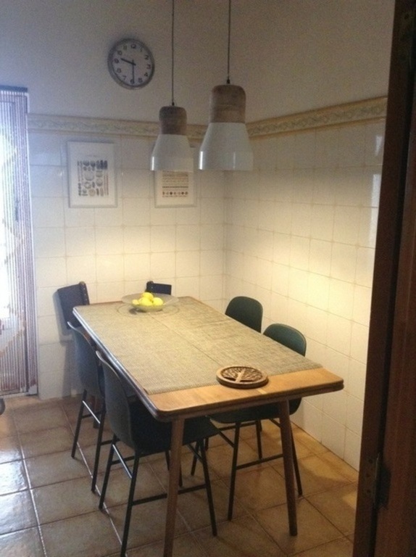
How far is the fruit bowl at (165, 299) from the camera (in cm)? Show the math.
Endpoints: (121, 301), (177, 302)
True size ≈ 33.0 cm
Apparent size = √((177 - 121)² + (302 - 301)²) = 56 px
Focal length ≈ 530 px
Depth = focal length × true size / apparent size = 530 × 33.0 / 56 = 312.3 cm
